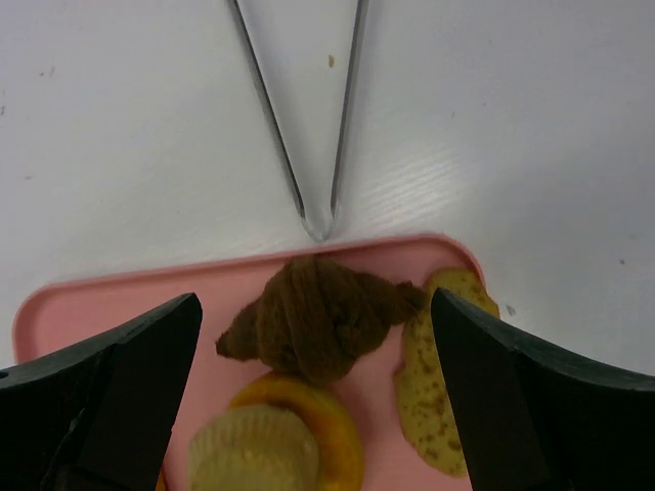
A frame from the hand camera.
The real-world distance between point (454, 464) and point (465, 427) is approximately 113 millimeters.
The depth of point (465, 427) is 116 millimeters.
Seen from the camera, point (457, 253) lies at a depth of 241 millimeters.
A straight line from point (577, 195) to point (457, 253) would be 81 millimeters long.
Taking point (454, 464) as the reference, point (335, 23) is farther away by 47 millimeters.
Point (577, 195) lies at roughly 242 millimeters from the camera.
From the camera's viewpoint, the farther of point (245, 79) and point (358, 352) is point (245, 79).
